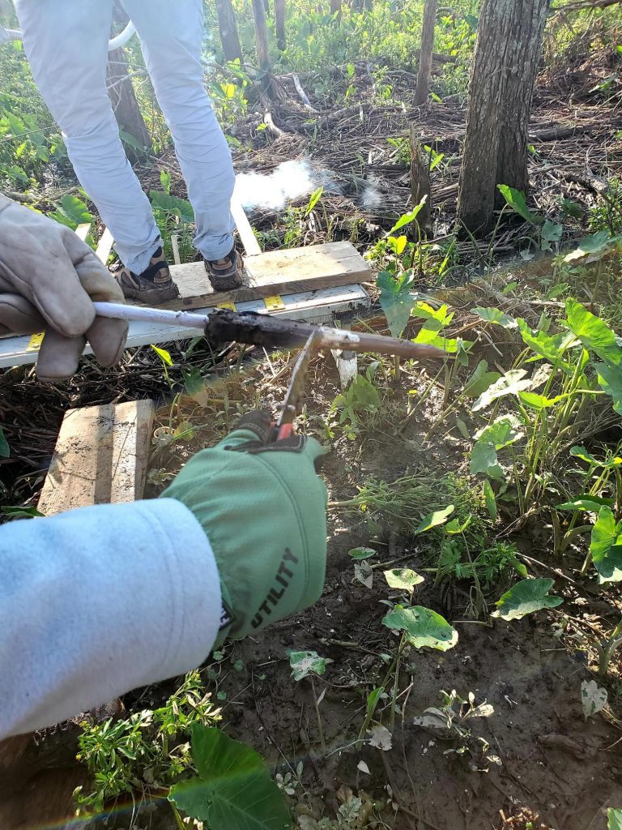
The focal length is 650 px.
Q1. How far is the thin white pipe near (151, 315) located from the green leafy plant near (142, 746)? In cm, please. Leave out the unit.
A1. 56.7

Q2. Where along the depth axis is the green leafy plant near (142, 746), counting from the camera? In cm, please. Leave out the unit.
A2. 86.0

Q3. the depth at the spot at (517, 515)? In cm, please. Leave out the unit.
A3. 111.8

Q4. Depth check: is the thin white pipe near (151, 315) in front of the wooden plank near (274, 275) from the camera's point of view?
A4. yes

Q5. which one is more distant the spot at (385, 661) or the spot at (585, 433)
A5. spot at (585, 433)

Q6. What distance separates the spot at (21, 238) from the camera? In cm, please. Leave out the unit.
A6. 88.8

